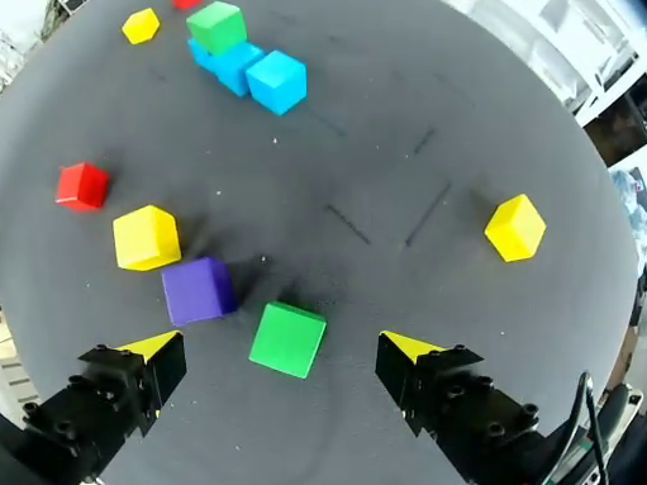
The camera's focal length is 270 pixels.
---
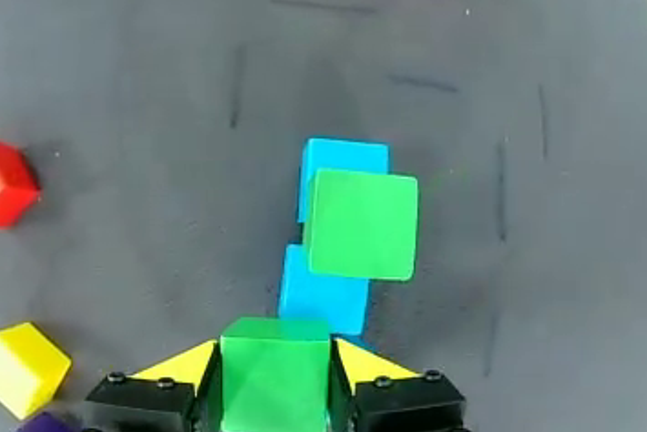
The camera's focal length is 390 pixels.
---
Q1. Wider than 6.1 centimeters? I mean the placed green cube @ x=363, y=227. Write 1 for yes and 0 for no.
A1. 0

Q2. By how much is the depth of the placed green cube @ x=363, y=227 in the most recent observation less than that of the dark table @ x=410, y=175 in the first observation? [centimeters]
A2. 5.5 centimeters

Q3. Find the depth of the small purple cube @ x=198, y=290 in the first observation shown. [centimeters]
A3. 12.6 centimeters

